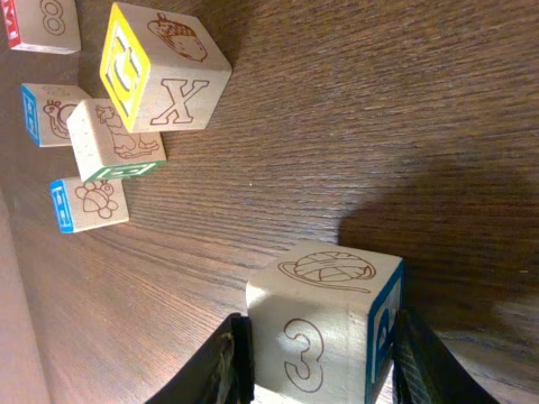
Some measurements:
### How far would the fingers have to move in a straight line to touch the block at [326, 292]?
about 0.018 meters

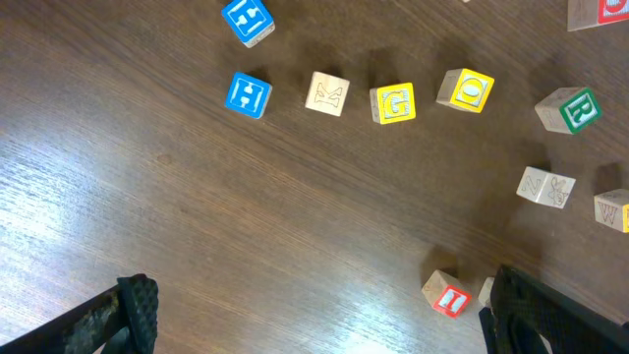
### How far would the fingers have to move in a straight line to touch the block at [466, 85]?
about 0.243 meters

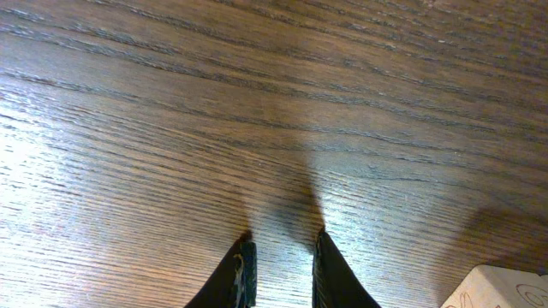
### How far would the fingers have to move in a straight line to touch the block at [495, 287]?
about 0.081 meters

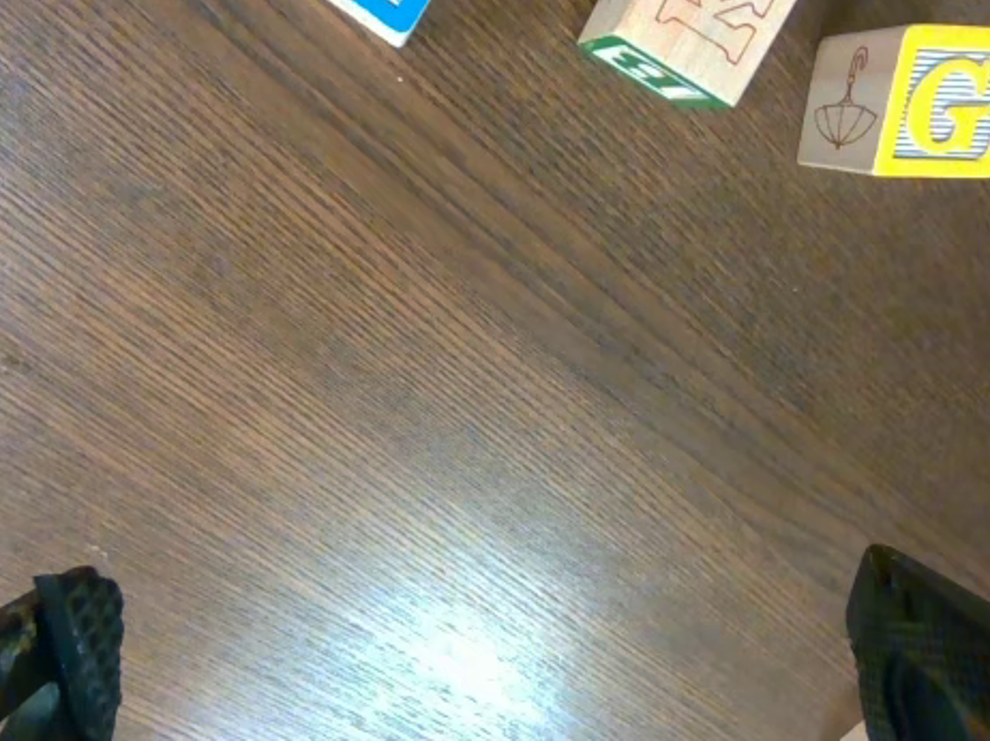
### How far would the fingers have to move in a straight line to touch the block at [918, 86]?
about 0.141 meters

